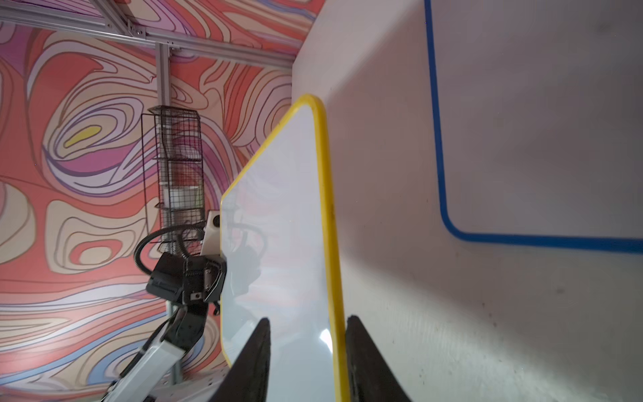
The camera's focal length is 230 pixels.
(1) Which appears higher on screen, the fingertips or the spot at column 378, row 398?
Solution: The fingertips.
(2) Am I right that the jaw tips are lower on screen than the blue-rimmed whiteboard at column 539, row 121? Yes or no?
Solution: Yes.
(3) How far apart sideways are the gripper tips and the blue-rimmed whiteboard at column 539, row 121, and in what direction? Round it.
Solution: Right 5 inches.
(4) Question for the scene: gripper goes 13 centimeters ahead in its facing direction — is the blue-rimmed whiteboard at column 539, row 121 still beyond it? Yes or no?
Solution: No.
